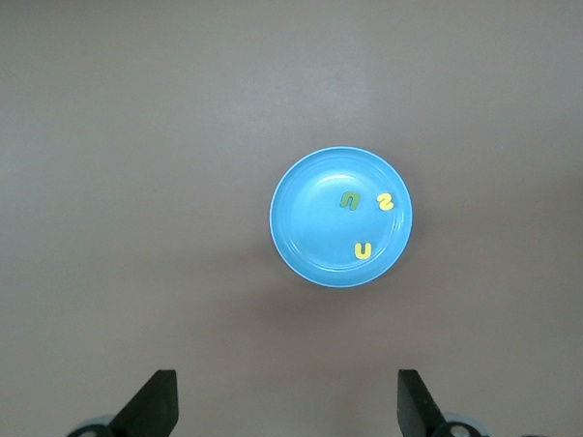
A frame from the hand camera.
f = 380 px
[request] From the jaws, how far left or right is the blue plate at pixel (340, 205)?
[reply] 50 mm right
[request] Distance the end effector must still advance to draw even with the blue plate?
[reply] 379 mm
[request] Gripper-frame vertical error to the blue plate?
[reply] 73 mm up
